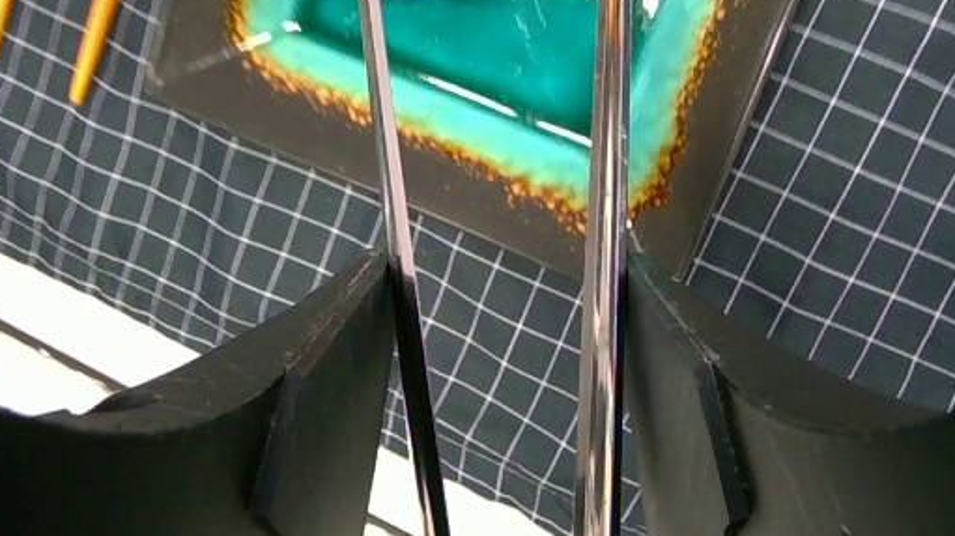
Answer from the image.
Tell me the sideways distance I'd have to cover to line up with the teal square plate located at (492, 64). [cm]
left 0.5
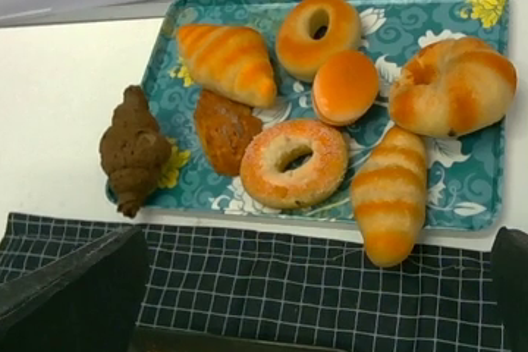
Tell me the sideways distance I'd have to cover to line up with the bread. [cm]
right 10.9
